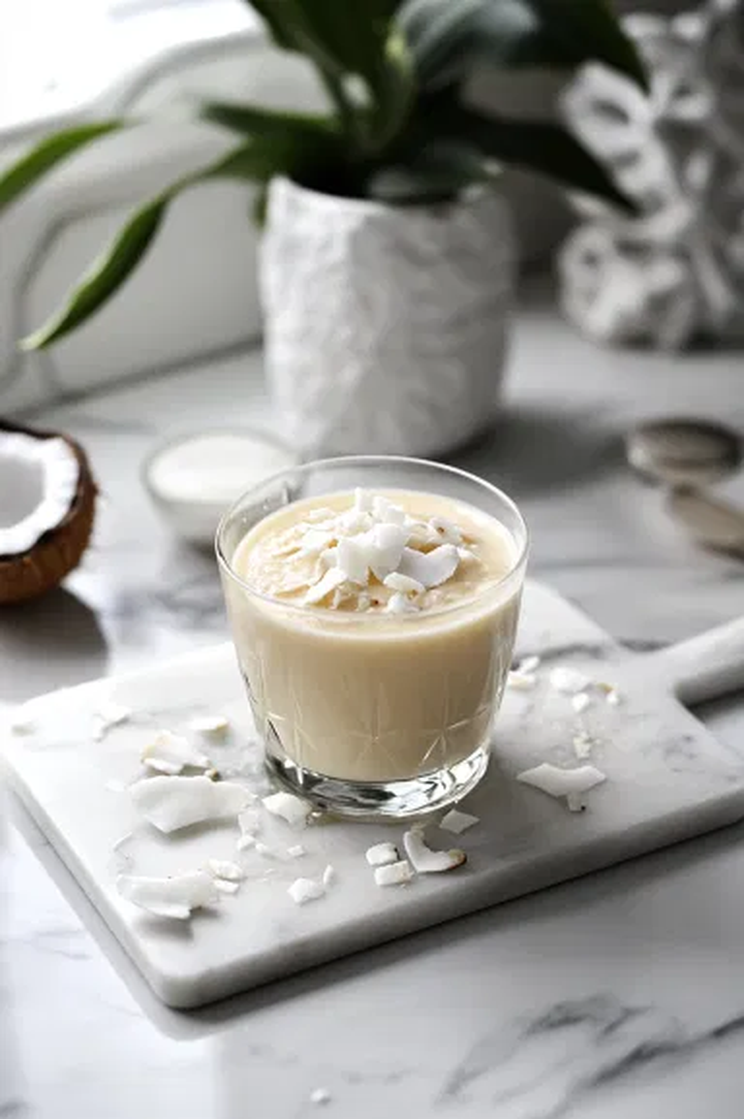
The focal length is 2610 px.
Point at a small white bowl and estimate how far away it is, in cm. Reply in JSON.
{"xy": [210, 476], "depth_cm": 98.1}
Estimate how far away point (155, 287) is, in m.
1.102
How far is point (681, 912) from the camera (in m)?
0.795
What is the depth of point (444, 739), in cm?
80.9
